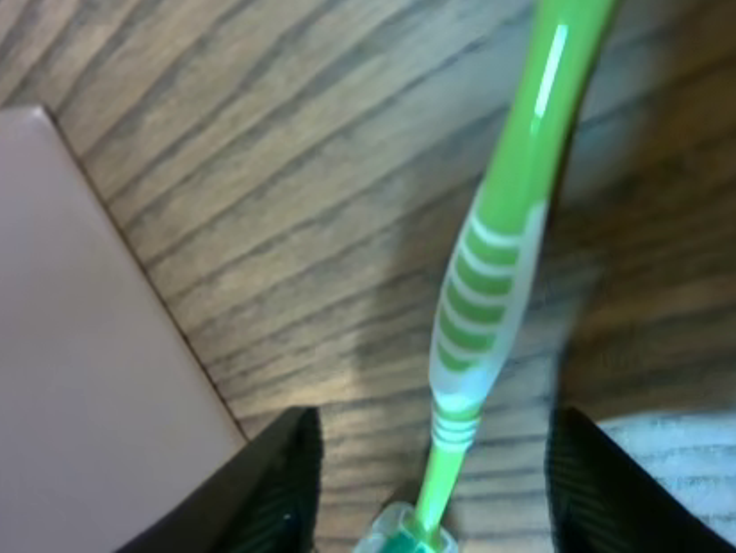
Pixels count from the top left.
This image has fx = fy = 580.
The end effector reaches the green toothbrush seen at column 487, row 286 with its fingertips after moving 1 cm right, 3 cm up and 0 cm forward.
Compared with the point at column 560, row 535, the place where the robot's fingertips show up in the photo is higher.
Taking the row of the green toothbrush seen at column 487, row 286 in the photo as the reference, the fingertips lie below it.
